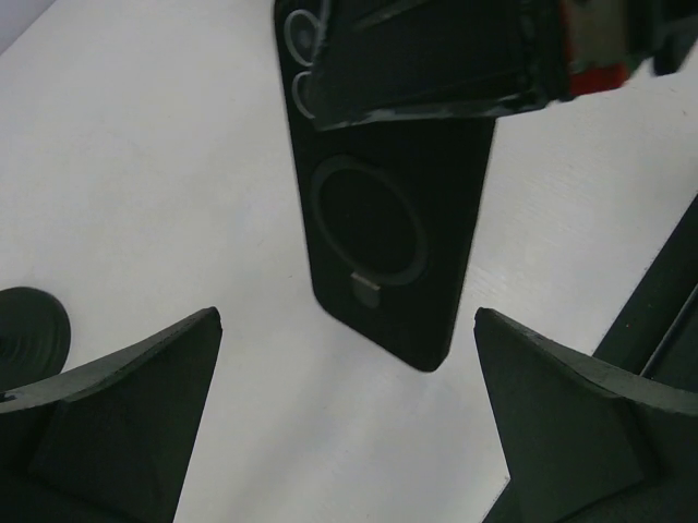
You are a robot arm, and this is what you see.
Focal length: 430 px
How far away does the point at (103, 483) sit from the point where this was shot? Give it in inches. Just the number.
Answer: 3.1
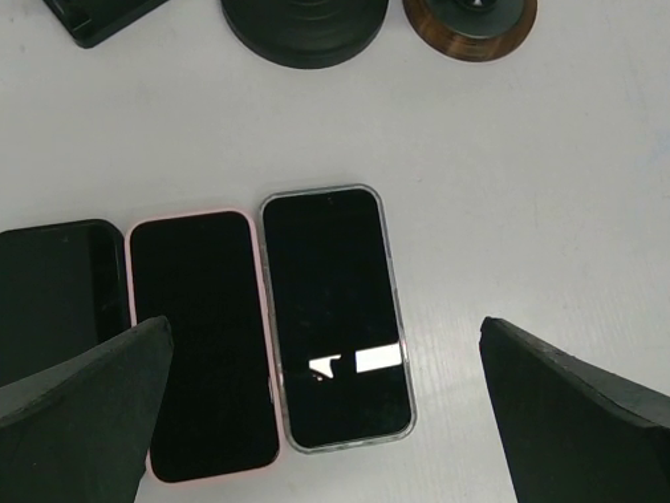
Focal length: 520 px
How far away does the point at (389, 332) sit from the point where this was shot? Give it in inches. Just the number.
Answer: 11.9
